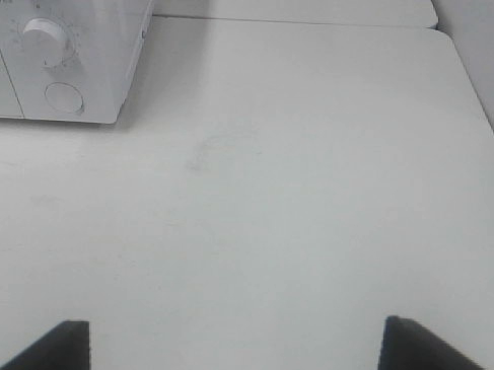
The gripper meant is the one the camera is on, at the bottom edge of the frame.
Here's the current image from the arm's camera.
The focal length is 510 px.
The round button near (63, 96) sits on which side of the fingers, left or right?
Left, judging by the image.
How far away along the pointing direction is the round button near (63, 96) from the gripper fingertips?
The round button near (63, 96) is 40.4 cm ahead.
